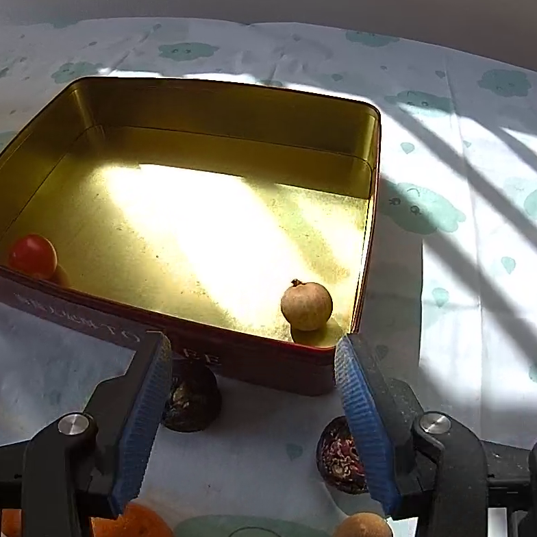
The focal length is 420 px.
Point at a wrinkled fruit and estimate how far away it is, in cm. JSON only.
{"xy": [192, 408], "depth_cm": 16.9}
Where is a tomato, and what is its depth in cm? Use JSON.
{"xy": [32, 256], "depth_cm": 21.8}
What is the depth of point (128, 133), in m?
0.318
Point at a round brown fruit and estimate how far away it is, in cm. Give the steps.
Position in the image: (306, 303)
Edge pixels: (280, 303), (332, 310)
Apparent size = sqrt((332 - 280)^2 + (310 - 303)^2) = 52 px
Real size: about 2.6 cm
Distance from the camera = focal length * real size / apparent size = 420 * 2.6 / 52 = 21.0 cm
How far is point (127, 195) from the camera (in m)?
0.280
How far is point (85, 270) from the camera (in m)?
0.241
